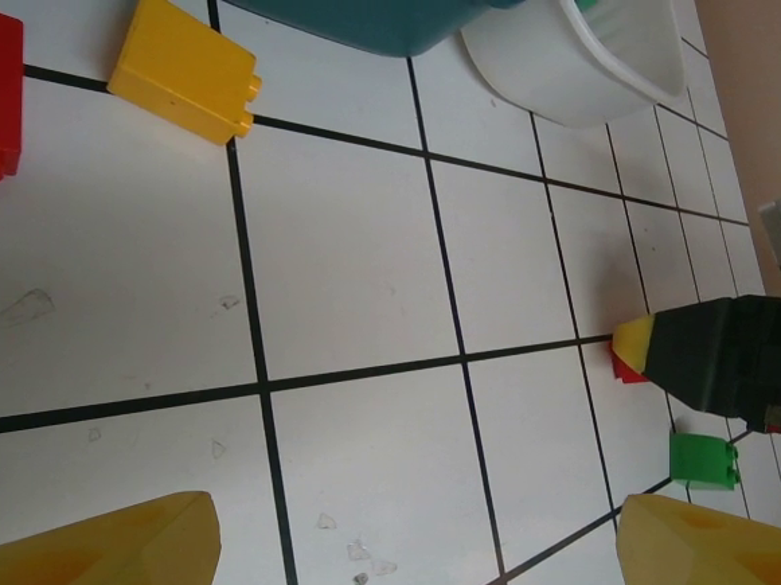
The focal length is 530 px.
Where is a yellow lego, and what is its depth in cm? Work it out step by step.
Position in the image: (187, 70)
Edge pixels: (167, 120), (211, 28)
Size in the image = sqrt((211 - 167)**2 + (120 - 28)**2) = 102 px
Actual size ~ 3.4 cm
Depth = focal length * actual size / size in the image = 530 * 3.4 / 102 = 17.7 cm
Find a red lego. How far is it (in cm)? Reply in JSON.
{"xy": [629, 373], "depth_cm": 32.8}
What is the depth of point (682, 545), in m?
0.074
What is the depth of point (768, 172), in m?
0.608
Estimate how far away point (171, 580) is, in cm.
7.7
